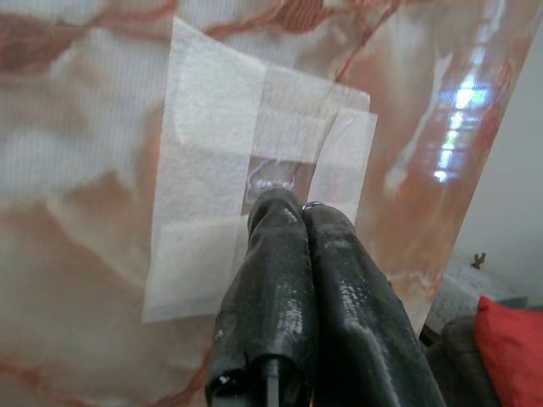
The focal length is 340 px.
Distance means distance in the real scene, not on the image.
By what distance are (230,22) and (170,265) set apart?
83 millimetres

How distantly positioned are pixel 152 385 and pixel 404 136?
0.159 m

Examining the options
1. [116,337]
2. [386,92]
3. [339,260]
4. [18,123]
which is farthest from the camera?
[386,92]

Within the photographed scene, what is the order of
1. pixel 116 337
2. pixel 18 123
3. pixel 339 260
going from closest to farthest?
1. pixel 339 260
2. pixel 18 123
3. pixel 116 337

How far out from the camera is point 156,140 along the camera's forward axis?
4.15 inches

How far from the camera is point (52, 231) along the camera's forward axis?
0.321ft

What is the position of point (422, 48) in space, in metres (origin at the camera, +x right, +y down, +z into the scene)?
(0.072, -0.072, 0.161)

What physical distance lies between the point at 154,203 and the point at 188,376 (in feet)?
0.253

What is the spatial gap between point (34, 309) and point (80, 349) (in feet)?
0.071

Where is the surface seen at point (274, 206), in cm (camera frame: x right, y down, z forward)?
(0.1, 0.2, 9.4)

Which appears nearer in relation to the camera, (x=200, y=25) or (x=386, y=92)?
(x=200, y=25)

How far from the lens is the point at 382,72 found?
0.497 feet

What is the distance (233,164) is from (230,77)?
0.029m

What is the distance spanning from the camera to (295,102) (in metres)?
0.130

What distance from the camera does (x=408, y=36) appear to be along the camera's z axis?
154mm

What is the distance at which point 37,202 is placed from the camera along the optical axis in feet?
0.307

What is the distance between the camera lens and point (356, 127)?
0.152 m

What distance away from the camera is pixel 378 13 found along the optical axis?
0.141m

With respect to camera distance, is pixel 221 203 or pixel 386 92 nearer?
pixel 221 203

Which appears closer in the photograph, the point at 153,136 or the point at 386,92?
the point at 153,136

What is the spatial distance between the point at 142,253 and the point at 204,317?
3.8cm

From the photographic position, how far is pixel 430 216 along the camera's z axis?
0.206 meters

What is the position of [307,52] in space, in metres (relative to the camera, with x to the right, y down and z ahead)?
(0.014, -0.055, 0.128)
